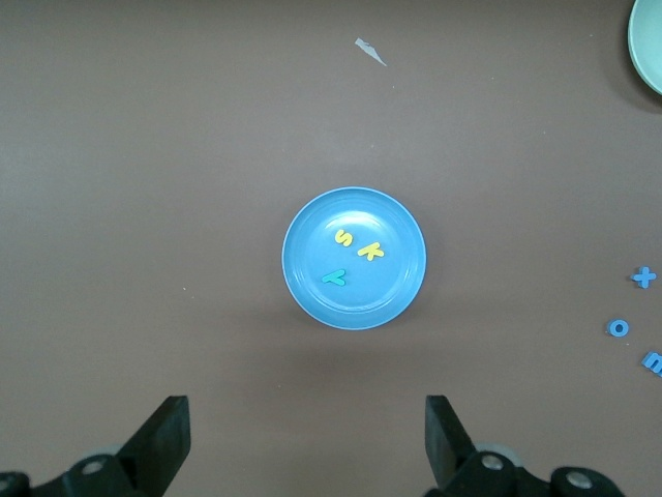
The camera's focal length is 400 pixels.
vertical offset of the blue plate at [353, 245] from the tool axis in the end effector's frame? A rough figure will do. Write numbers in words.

up thirty-seven millimetres

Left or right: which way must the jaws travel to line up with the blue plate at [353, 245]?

right

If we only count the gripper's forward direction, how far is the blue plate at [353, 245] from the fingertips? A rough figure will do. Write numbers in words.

four hundred eight millimetres

